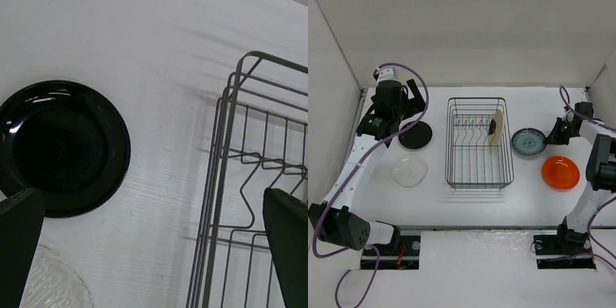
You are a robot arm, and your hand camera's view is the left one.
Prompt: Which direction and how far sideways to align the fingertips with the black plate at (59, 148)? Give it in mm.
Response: My estimate is 109 mm left.

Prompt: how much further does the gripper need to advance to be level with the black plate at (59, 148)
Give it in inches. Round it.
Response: 7 in or so.

